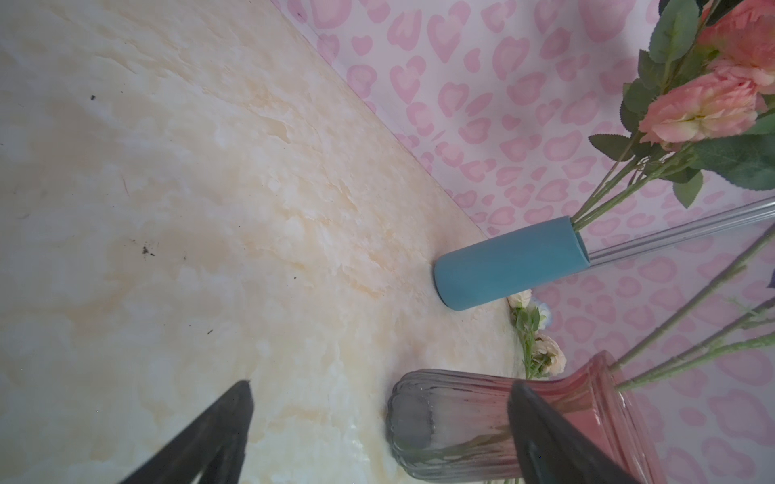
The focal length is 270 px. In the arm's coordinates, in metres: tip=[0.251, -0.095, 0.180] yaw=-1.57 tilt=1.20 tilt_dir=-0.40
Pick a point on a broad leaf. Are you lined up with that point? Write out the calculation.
Broad leaf: pixel (674, 32)
Where the gripper would land if lowered straight down: (204, 413)
Gap right in the image ≈ 0.211 m
Gap up in the image ≈ 0.289 m
Image right, in the arm's axes = (cos(yaw), sin(yaw)) = (cos(-1.57), sin(-1.57)) = (0.001, -1.000)
Image up, in the arm's axes = (-sin(yaw), cos(yaw)) = (1.000, 0.001)
Move = gap right × image right + gap up × image up = 0.211 × (0.001, -1.000) + 0.289 × (1.000, 0.001) = (0.289, -0.211) m
Target = tip + move = (0.251, -0.095) + (0.289, -0.211) = (0.540, -0.306) m
Distance to move = √(0.289² + (-0.211)²) = 0.358 m
Lined up (within 0.02 m)? 0.358 ≥ 0.02, so no
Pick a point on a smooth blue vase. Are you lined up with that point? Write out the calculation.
Smooth blue vase: pixel (537, 254)
Where the gripper would land if lowered straight down: (204, 413)
Gap right in the image ≈ 0.315 m
Gap up in the image ≈ 0.178 m
Image right, in the arm's axes = (cos(yaw), sin(yaw)) = (cos(-1.57), sin(-1.57)) = (0.001, -1.000)
Image up, in the arm's axes = (-sin(yaw), cos(yaw)) = (1.000, 0.001)
Move = gap right × image right + gap up × image up = 0.315 × (0.001, -1.000) + 0.178 × (1.000, 0.001) = (0.178, -0.315) m
Target = tip + move = (0.251, -0.095) + (0.178, -0.315) = (0.429, -0.410) m
Distance to move = √(0.178² + (-0.315)²) = 0.362 m
Lined up (within 0.02 m)? 0.362 ≥ 0.02, so no
